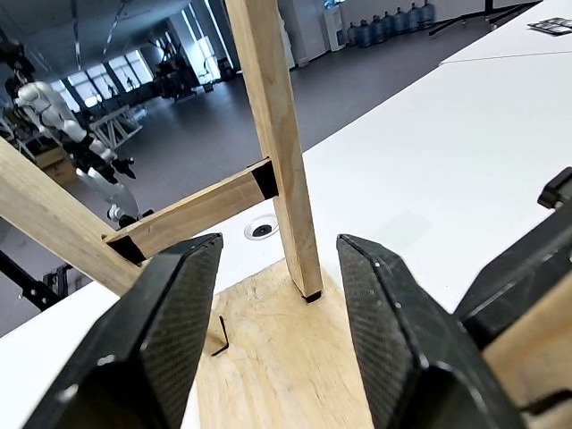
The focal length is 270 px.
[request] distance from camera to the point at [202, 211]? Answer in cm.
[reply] 17.1 centimetres
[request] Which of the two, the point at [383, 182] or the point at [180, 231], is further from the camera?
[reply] the point at [383, 182]
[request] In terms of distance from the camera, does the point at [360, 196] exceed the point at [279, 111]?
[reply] yes
